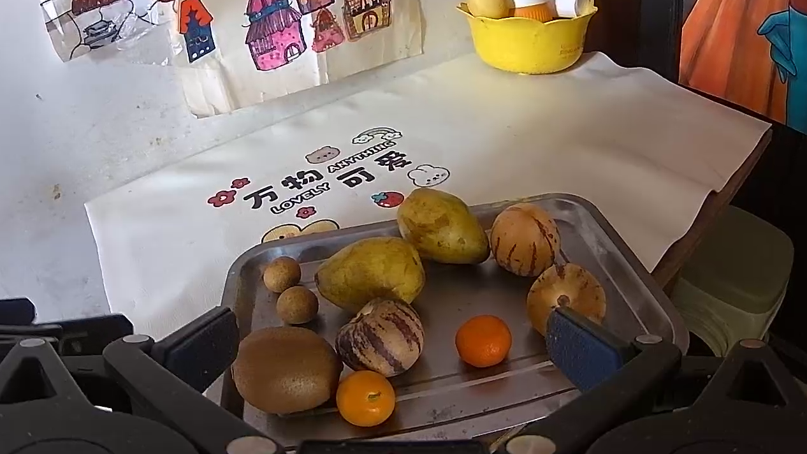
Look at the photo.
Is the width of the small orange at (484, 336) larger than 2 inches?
no
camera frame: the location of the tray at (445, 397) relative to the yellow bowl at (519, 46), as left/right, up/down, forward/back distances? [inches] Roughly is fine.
left: 6 inches, then down: 13 inches, then back: 14 inches
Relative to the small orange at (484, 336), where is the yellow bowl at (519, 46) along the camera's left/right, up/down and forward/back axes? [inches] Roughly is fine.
right: 5 inches, then up: 11 inches, then forward: 14 inches
